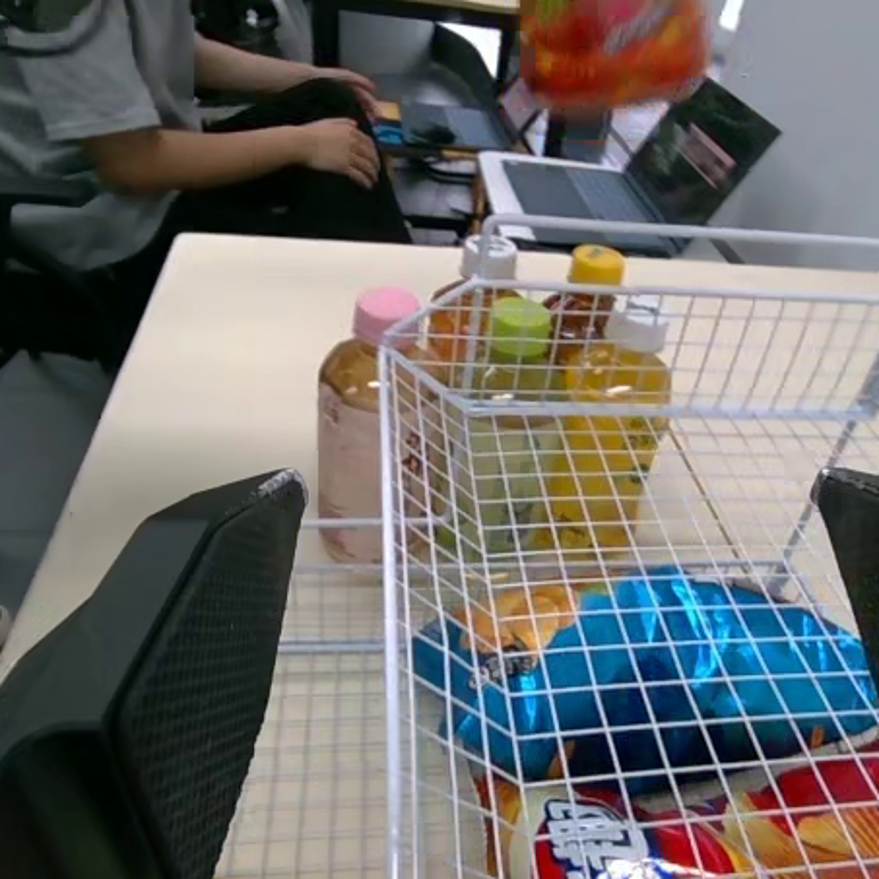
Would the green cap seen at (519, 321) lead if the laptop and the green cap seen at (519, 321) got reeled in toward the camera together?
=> yes
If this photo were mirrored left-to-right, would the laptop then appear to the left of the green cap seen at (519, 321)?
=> yes
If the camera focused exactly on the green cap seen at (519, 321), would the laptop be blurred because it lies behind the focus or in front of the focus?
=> behind the focus
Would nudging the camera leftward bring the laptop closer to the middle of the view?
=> no
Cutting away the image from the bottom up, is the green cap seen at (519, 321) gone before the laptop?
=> yes
